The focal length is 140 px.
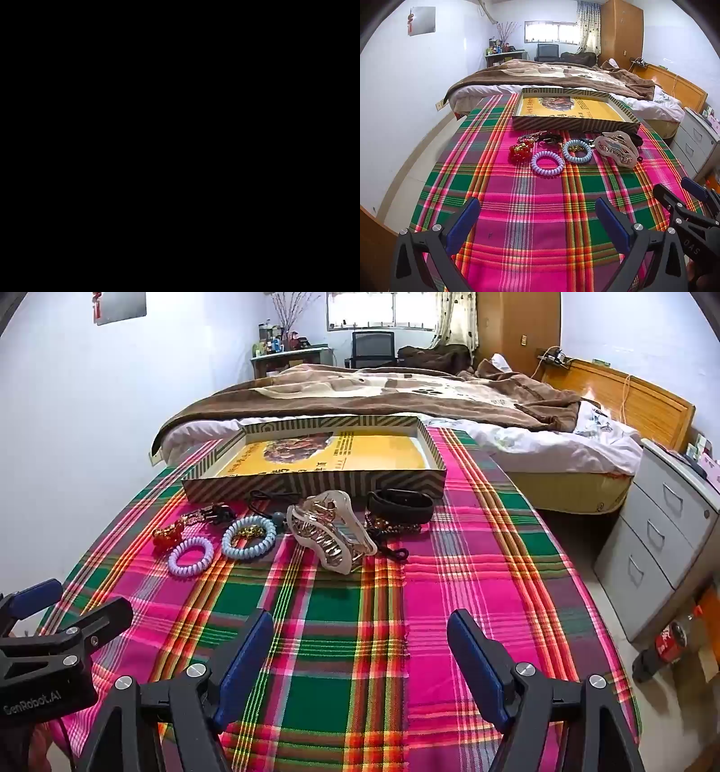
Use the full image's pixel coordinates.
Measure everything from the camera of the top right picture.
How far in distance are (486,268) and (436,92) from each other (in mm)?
1697

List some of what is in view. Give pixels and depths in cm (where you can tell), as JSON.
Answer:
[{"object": "plaid-covered table", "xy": [540, 224], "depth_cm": 15.5}, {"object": "purple coil hair tie", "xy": [547, 166]}, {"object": "red bead bracelet", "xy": [520, 151]}, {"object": "shallow striped box", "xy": [572, 124], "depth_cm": 29.3}, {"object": "brown blanket", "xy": [551, 74], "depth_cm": 100.5}, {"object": "blue coil hair tie", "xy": [577, 151]}]

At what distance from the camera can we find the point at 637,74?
1.48 metres

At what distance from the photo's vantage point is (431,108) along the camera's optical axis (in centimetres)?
108.9

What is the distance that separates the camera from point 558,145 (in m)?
0.27

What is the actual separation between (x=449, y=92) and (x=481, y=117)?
0.66 m

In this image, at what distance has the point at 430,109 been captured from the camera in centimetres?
107.8

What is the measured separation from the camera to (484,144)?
0.888 feet

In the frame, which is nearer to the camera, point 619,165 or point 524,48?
point 619,165

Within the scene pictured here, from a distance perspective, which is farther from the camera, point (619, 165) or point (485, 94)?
point (485, 94)

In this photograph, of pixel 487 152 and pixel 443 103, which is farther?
pixel 443 103

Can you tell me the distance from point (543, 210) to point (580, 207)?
0.05 m

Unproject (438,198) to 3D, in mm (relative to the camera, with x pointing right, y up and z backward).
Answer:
(-161, -66, -173)

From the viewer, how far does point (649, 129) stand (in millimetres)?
333

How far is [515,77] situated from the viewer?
0.84 m

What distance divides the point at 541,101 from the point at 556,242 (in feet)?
1.32

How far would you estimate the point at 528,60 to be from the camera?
2.32 metres

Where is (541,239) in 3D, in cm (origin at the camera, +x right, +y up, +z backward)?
(0.4, -9.6, -14.1)
